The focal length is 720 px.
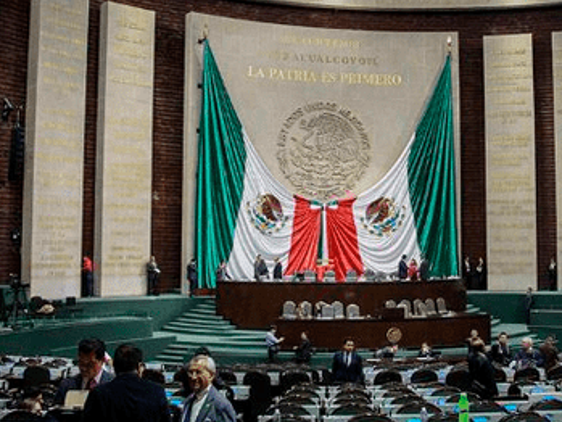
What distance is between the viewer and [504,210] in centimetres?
2292

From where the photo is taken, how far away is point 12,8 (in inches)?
743

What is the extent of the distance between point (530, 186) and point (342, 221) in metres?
6.07

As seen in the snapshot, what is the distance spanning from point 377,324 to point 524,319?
7414mm

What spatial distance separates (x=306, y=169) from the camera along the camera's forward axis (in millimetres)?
23061

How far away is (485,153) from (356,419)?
1930cm

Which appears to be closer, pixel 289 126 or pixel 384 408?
pixel 384 408

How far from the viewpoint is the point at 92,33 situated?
67.3 feet

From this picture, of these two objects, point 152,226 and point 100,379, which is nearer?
point 100,379

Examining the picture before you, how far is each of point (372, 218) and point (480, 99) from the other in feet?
17.8

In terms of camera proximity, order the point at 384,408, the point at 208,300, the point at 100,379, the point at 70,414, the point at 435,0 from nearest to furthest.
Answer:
the point at 70,414 < the point at 100,379 < the point at 384,408 < the point at 208,300 < the point at 435,0

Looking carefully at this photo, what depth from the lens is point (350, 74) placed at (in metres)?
23.5

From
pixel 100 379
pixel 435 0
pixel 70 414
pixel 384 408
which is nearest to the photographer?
pixel 70 414

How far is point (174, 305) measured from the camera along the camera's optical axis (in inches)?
768

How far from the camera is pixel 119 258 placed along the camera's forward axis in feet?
65.9

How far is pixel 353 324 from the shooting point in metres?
15.4

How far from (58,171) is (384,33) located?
450 inches

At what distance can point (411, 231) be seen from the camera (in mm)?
22846

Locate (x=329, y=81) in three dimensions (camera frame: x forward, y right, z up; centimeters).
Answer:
(2333, 156, 419)

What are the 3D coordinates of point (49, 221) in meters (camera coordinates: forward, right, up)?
(18.89, -6.08, -0.28)

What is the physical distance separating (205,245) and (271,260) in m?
2.17

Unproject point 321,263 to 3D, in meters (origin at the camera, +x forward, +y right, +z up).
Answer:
(22.30, 1.25, -1.63)

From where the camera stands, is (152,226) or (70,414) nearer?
(70,414)
